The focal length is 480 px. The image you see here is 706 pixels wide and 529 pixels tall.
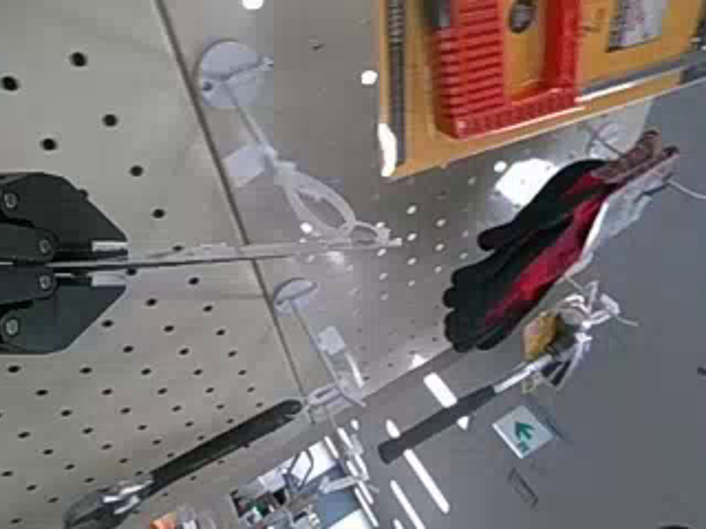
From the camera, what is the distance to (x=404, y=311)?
0.461 meters

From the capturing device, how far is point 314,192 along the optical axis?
0.311 metres

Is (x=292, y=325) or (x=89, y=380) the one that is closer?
(x=89, y=380)

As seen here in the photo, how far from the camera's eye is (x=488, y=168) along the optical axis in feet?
1.288

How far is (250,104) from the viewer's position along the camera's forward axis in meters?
0.250

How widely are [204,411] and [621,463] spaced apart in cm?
230.7

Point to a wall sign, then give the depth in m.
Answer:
(521, 430), 2.722 m

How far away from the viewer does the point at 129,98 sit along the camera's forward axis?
0.215 m

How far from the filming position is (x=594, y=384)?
210.3 cm

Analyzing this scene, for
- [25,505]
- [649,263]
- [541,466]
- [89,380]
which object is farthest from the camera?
[541,466]

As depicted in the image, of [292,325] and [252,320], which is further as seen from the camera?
[292,325]

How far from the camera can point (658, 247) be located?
1622 millimetres

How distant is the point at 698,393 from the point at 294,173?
195.5 cm

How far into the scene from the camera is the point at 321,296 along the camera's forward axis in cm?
37.9

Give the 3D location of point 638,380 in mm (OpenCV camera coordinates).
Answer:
(1095, 447, 1903)

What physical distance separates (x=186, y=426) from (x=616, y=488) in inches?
96.09

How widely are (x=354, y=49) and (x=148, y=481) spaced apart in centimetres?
27.3

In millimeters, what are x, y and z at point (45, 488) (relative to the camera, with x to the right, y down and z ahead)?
(-233, 170, 342)
